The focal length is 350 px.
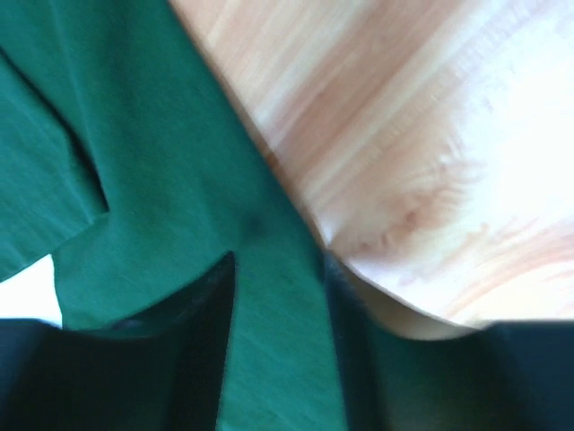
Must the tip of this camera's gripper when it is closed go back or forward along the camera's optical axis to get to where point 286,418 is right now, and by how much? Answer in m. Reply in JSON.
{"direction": "forward", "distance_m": 0.070}

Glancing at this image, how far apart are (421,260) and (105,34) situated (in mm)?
147

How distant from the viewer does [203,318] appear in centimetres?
8.3

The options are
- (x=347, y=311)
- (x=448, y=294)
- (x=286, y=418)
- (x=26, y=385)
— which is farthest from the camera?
(x=286, y=418)

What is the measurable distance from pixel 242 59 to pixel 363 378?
0.341 ft

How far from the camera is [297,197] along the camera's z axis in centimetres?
13.9

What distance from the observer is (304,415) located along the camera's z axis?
8.30 inches

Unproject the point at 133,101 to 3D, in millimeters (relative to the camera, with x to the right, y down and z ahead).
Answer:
(-60, -45, 138)

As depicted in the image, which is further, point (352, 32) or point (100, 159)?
point (100, 159)

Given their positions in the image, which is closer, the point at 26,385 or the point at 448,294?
the point at 26,385

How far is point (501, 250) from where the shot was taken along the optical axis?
12.4cm

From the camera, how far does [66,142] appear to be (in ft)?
0.514

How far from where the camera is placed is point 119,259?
184 mm

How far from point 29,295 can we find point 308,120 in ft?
0.799

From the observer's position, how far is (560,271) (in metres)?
0.121

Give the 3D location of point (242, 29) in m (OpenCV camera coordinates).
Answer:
(-0.013, -0.061, 0.114)

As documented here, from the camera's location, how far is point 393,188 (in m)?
0.125

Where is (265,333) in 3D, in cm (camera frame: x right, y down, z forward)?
(-1.0, 6.4, 18.5)

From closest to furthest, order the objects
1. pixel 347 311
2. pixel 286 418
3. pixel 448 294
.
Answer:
pixel 347 311 < pixel 448 294 < pixel 286 418

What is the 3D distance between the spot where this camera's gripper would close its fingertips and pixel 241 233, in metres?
0.022

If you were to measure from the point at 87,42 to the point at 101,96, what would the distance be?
0.064 ft

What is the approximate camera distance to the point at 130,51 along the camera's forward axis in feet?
0.422

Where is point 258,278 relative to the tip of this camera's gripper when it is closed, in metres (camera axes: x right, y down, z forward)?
(-0.011, 0.011, 0.018)

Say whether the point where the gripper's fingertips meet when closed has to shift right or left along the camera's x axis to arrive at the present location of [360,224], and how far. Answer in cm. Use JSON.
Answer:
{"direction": "right", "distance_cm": 3.2}

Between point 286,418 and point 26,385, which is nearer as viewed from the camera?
point 26,385

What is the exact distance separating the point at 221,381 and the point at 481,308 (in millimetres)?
104

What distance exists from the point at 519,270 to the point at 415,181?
5.1cm
